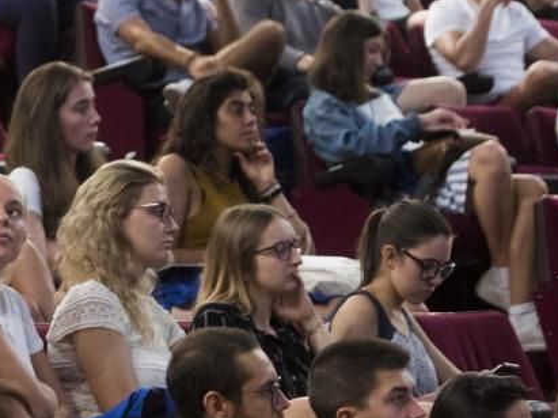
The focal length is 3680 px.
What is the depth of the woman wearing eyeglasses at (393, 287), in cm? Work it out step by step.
Opposite edges: (413, 199), (420, 399)
Actual span ≈ 40.7 cm
Span in pixels = √((420 - 413)² + (399 - 199)²) = 200 px
Distance = focal length × actual span / span in pixels = 3680 × 40.7 / 200 = 748.9 cm
